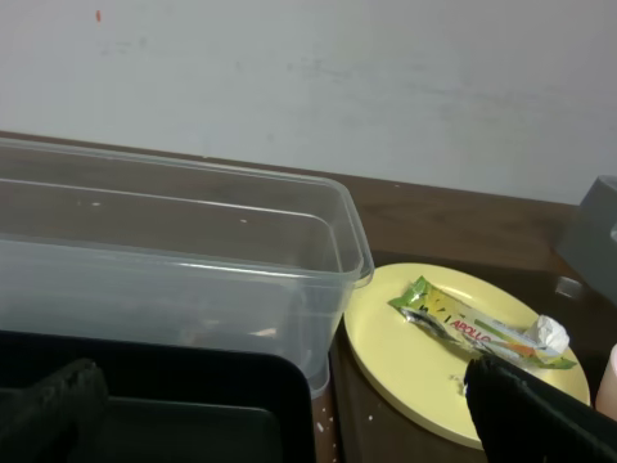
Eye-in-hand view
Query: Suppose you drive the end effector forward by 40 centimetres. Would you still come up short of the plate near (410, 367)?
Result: No
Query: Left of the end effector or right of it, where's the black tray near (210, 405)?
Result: Left
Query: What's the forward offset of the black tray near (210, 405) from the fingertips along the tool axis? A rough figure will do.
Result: 5 inches
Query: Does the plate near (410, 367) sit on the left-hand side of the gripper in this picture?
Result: No
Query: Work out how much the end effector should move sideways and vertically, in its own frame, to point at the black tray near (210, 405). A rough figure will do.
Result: Left 2 inches and down 6 inches
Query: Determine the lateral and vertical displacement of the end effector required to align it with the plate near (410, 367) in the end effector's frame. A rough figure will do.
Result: Right 4 inches and down 6 inches
